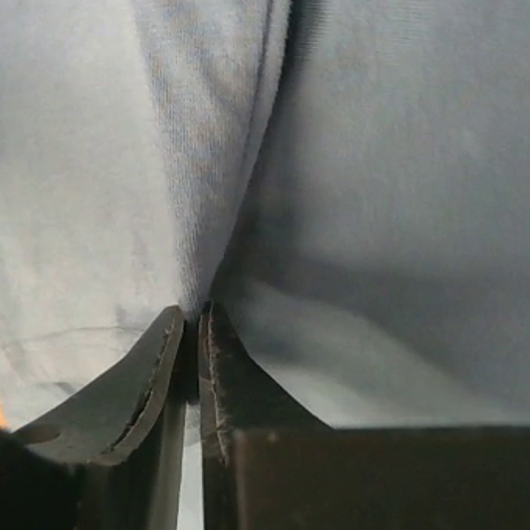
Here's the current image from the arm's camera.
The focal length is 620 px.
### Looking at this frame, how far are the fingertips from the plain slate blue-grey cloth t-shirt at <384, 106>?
approximately 6.7 centimeters

